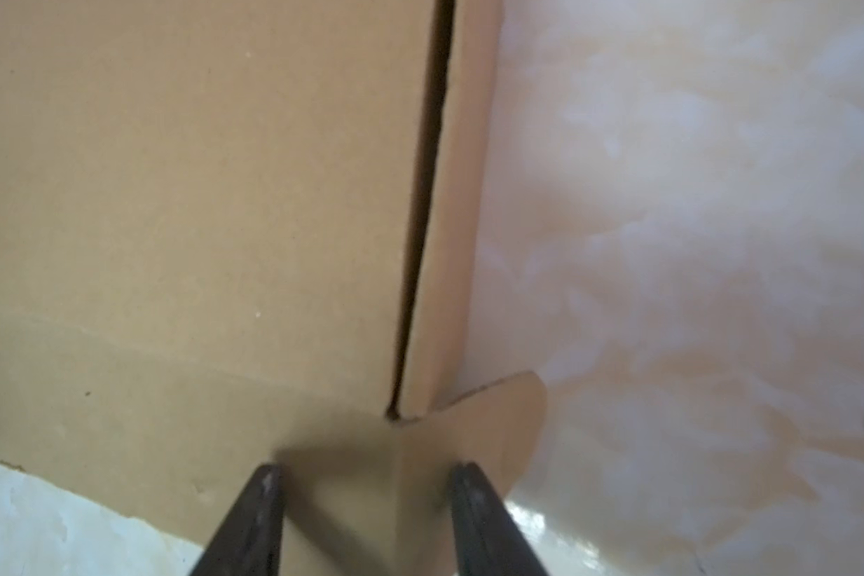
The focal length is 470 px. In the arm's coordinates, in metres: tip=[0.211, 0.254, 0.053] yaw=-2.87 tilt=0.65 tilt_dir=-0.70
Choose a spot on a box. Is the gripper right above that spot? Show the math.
Box: at (188, 278)
Going straight down, the gripper lands at: (358, 492)
Gap right in the picture ≈ -0.036 m
Gap up in the picture ≈ 0.040 m
Picture right, in the arm's axes = (cos(yaw), sin(yaw)) = (cos(-2.87), sin(-2.87)) = (-0.963, -0.268)
Picture up, in the arm's axes = (-sin(yaw), cos(yaw)) = (0.268, -0.963)
Move = gap right · picture right + gap up · picture up = -0.036 · (-0.963, -0.268) + 0.040 · (0.268, -0.963) = (0.045, -0.029) m
Goal = tip + move = (0.211, 0.254) + (0.045, -0.029) = (0.256, 0.225) m
Distance to move = √(0.045² + (-0.029)²) = 0.054 m
Lined up (within 0.02 m)? 0.054 ≥ 0.02, so no
